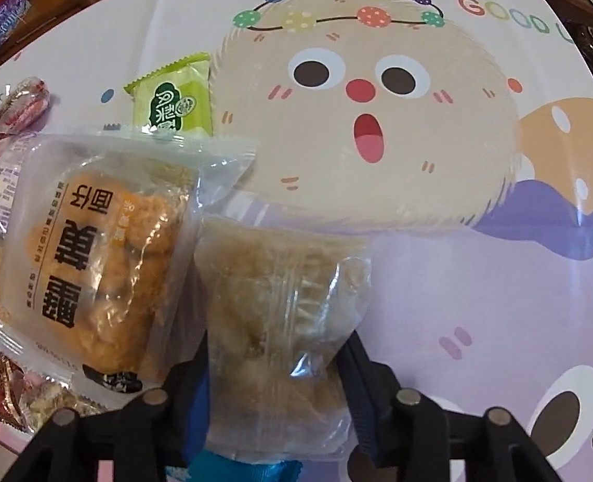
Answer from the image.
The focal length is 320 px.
camera-to-green packet at column 172, row 101 distance	13.5 cm
nearest pick (the blue packet at column 248, row 477, the surface at column 147, row 89)	the blue packet at column 248, row 477
the blue packet at column 248, row 477–the table at column 460, row 259 distance	12.9 cm
front-most of the surface at column 281, row 169, the surface at column 267, row 388	the surface at column 267, row 388
the surface at column 472, row 247 distance from lens	12.8 cm
measured distance the surface at column 147, row 89 to the green packet at column 172, row 101	2.0 cm
distance from camera to the surface at column 331, row 230	13.5 cm
